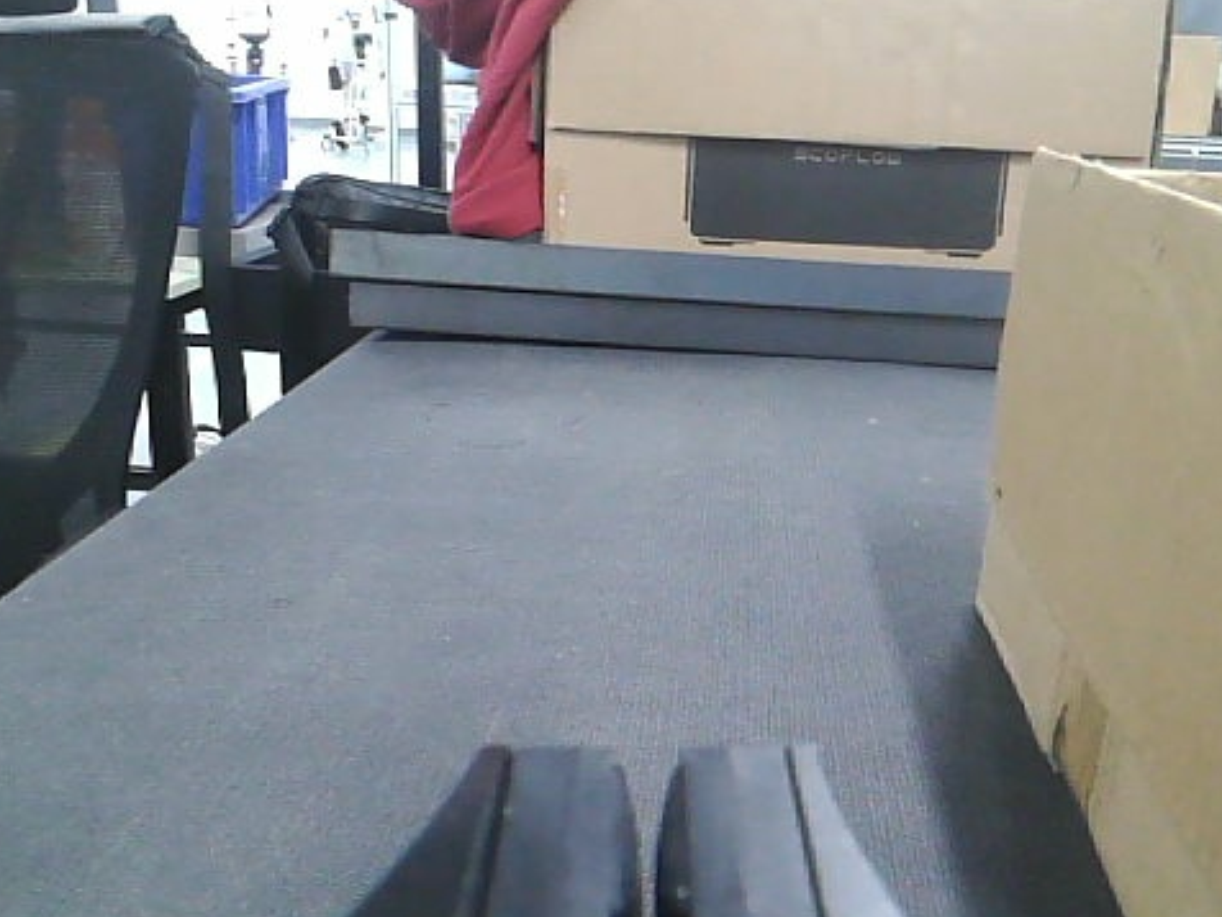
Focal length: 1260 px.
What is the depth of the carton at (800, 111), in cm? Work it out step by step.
Actual span ≈ 45.6 cm
Edges: (544, 99), (1154, 128)
Apparent span = √((1154 − 544)² + (128 − 99)²) = 611 px
Depth = focal length × actual span ÷ apparent span = 1260 × 45.6 ÷ 611 = 94.0 cm
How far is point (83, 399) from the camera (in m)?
1.067
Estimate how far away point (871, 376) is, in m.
0.946
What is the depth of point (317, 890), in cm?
36.1
